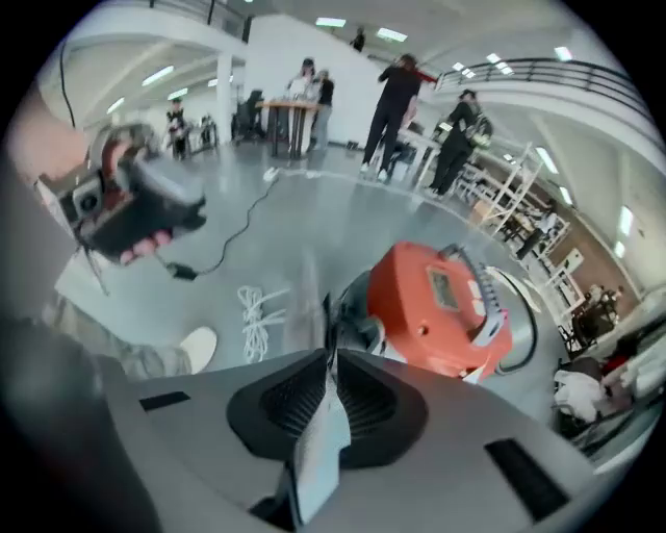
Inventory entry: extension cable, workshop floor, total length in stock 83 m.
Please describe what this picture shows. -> A wide fisheye view shows a bright indoor hall with a grey floor, an orange-red machine near a dark gripper, a hand holding a device at the left, and several people standing near tables in the background.
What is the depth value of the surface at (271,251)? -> 72.0 cm
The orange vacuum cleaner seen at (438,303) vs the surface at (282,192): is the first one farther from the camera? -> Nope
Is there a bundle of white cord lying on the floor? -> Yes, there is.
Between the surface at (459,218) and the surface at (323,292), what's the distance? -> 219.0 cm
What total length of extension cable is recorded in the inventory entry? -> The recorded total length of extension cable is 83 m.
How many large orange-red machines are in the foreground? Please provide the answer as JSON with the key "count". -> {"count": 1}
